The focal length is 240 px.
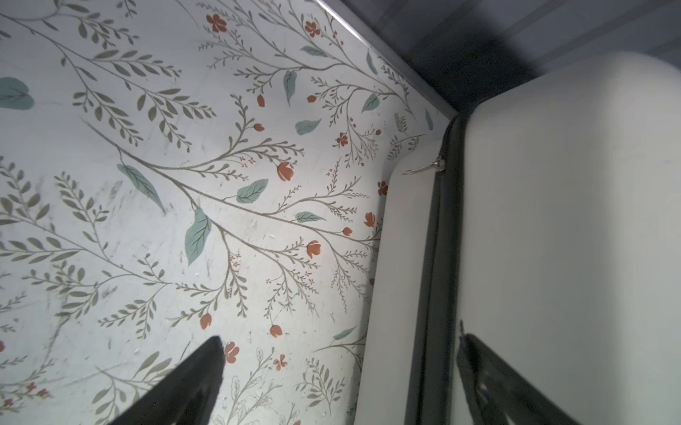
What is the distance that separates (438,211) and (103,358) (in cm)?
24.5

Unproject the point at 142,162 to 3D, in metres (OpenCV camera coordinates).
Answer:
(-0.143, -0.034, 0.171)

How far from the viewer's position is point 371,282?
0.870 ft

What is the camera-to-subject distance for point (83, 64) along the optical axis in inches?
6.27

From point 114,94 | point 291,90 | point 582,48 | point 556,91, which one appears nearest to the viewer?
point 556,91

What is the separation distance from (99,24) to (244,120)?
10.4cm

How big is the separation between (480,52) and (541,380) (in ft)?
1.105

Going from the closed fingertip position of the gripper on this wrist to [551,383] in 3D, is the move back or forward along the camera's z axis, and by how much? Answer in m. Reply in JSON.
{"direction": "forward", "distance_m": 0.023}

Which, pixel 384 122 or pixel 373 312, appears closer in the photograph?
pixel 373 312

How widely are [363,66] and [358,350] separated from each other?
0.298 meters

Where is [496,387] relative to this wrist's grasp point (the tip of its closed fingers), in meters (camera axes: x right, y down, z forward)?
(0.048, -0.001, -0.022)

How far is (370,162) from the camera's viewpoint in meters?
0.276

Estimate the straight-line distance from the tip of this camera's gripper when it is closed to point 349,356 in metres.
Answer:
0.175

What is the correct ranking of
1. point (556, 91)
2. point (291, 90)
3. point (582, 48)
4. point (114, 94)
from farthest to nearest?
1. point (582, 48)
2. point (291, 90)
3. point (114, 94)
4. point (556, 91)

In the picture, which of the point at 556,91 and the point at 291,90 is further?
the point at 291,90

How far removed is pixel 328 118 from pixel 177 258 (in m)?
0.181

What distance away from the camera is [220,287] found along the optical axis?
0.191 metres

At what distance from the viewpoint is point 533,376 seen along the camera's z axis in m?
0.123

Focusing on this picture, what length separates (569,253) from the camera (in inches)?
4.73

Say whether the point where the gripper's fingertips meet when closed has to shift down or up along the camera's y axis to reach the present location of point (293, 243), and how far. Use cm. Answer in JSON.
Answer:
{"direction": "up", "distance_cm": 2.4}

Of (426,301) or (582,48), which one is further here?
(582,48)

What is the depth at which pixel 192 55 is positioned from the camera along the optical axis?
0.192 meters

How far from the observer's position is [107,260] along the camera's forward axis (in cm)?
15.9

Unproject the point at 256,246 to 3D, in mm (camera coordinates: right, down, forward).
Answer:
(-73, 27, 207)

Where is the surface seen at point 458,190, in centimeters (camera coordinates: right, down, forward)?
(8.3, -1.5, 16.9)

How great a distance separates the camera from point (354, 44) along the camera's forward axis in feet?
0.906

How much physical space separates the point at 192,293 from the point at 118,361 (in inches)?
2.14
